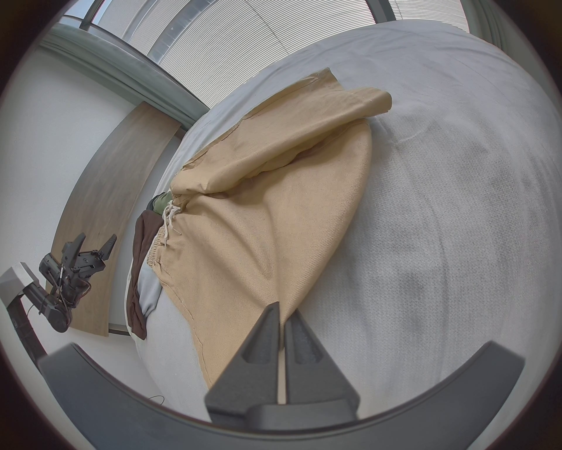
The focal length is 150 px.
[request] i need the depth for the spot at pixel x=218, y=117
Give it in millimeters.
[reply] roughly 538 millimeters
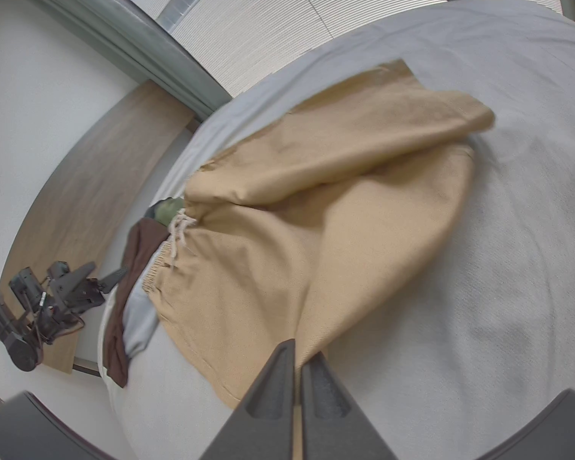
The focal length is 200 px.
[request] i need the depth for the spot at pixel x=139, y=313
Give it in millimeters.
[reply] roughly 308 millimeters
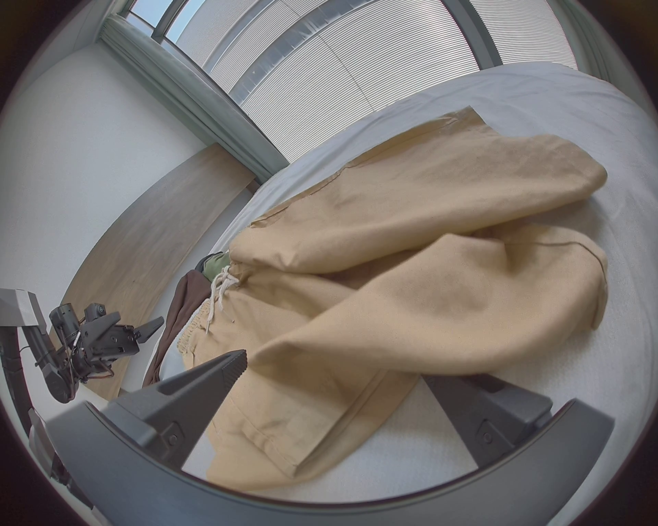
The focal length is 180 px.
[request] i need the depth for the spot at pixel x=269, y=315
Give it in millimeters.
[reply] roughly 153 millimeters
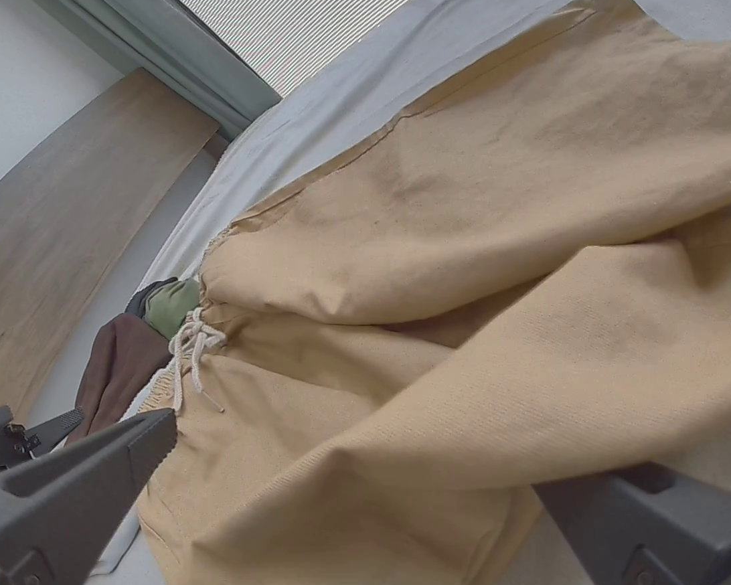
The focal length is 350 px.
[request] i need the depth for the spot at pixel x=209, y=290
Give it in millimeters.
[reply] roughly 250 millimeters
